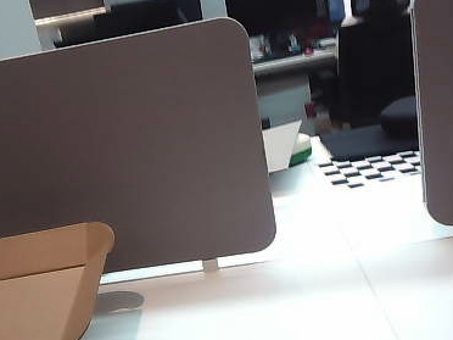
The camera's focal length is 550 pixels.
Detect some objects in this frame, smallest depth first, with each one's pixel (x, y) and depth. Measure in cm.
1. black and white checkerboard: [359, 173]; 110.2 cm
2. black office chair: [375, 54]; 291.3 cm

